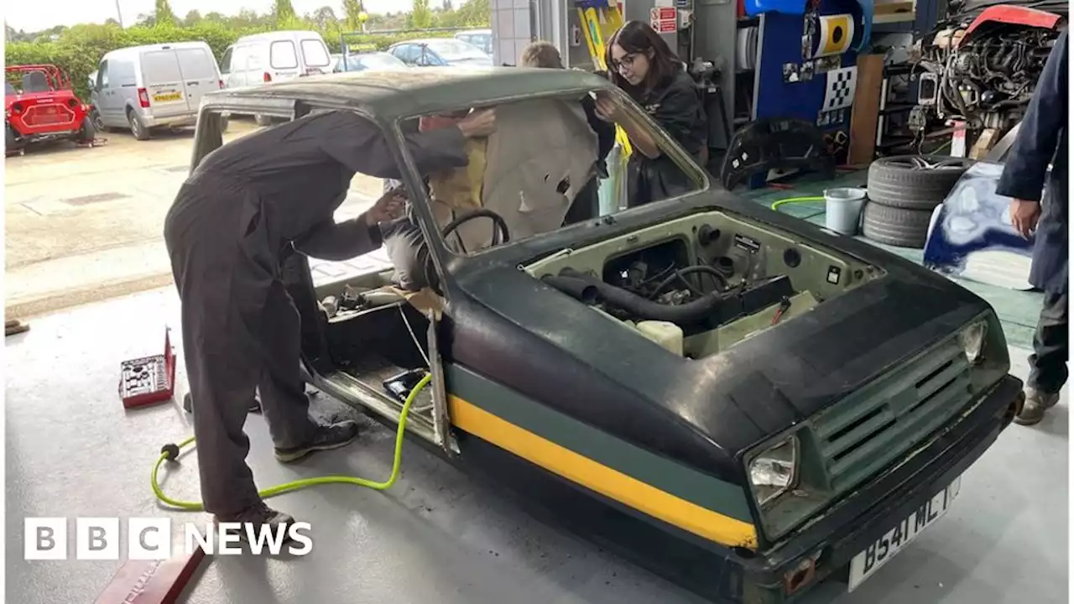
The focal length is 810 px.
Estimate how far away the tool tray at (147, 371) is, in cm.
399.2
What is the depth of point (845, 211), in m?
5.625
